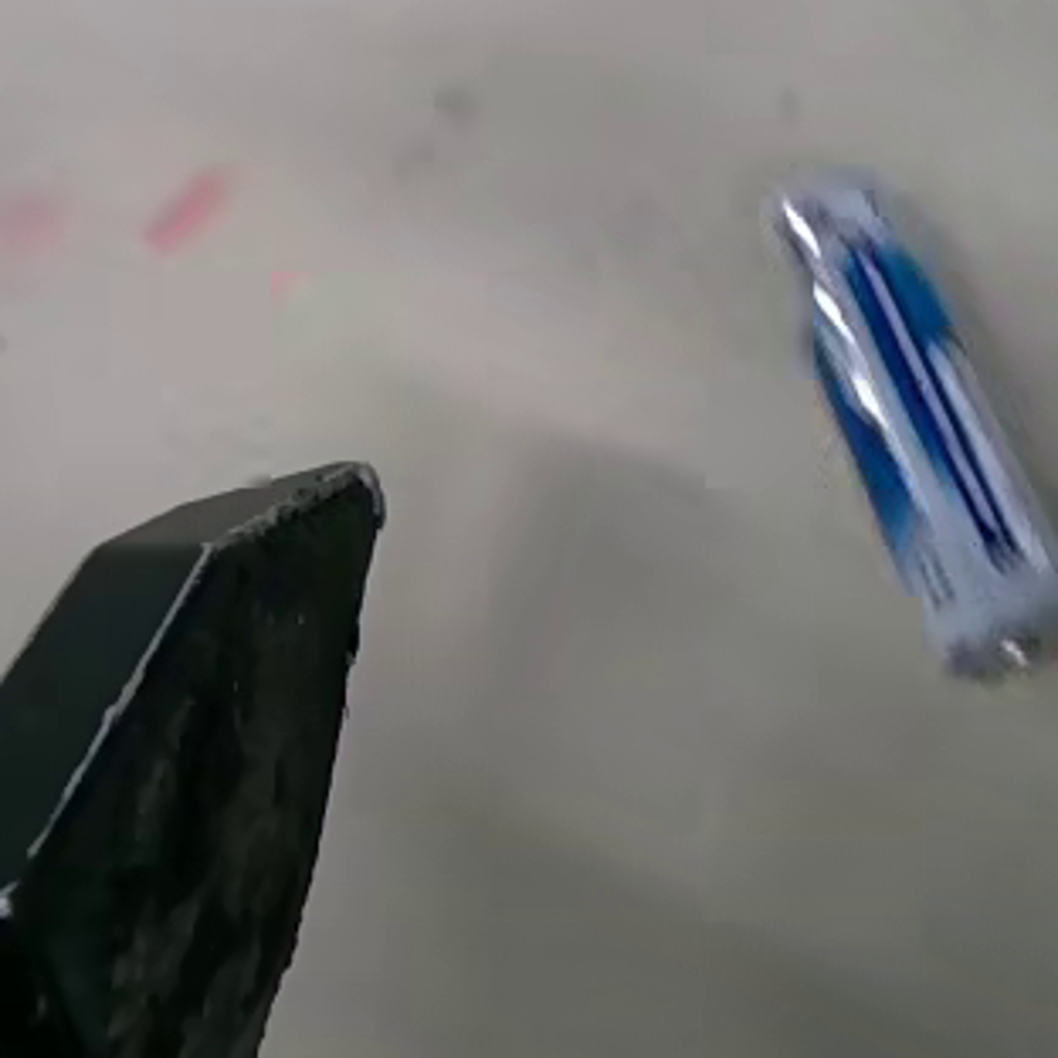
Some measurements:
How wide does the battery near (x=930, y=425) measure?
1.4 centimeters
